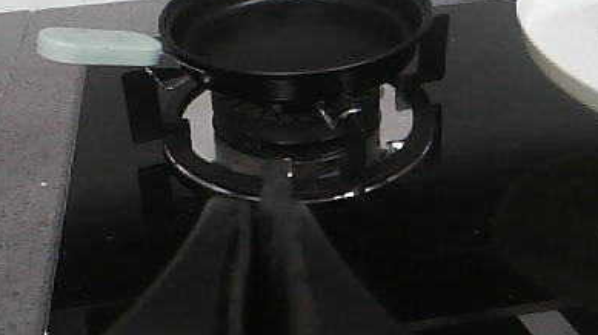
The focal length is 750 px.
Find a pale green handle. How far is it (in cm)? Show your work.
Location: (59, 45)
Edges: (37, 44), (160, 49)
Apparent span = sqrt((160 - 37)^2 + (49 - 44)^2) = 123 px
Actual span ≈ 6.2 cm
Distance from the camera = focal length * actual span / apparent span = 750 * 6.2 / 123 = 37.8 cm
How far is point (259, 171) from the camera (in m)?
0.444
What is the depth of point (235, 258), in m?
0.098
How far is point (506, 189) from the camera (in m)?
0.435
